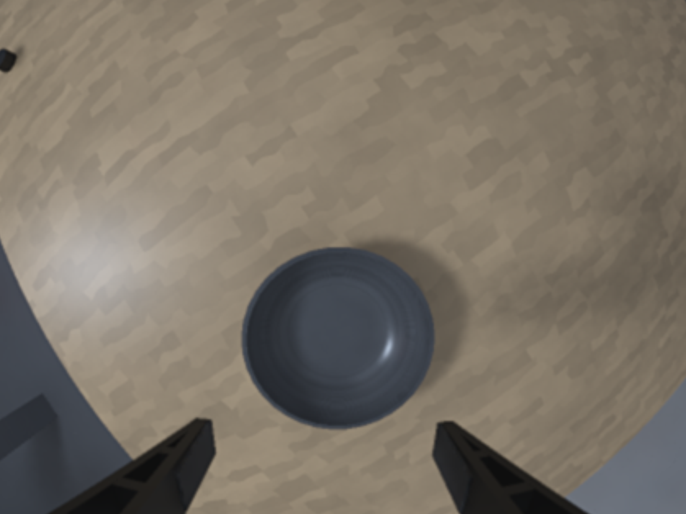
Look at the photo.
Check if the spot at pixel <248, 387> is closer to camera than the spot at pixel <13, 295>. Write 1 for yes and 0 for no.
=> 1
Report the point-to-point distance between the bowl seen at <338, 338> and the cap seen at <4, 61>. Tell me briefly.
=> roughly 39.4 cm
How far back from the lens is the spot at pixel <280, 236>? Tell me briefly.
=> 21.7 cm or so.
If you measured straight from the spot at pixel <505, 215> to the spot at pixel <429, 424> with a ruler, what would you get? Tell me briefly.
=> Close to 16.0 cm.
